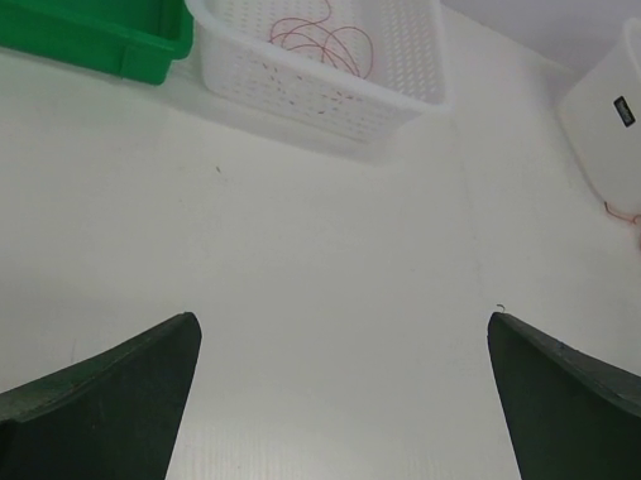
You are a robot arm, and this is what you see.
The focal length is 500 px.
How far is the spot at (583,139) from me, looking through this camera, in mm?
760
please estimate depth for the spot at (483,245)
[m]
0.574
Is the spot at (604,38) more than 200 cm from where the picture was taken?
Nope.
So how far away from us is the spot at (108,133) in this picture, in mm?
434
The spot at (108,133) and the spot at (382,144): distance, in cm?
29.2
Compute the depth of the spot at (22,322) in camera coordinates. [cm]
33.8
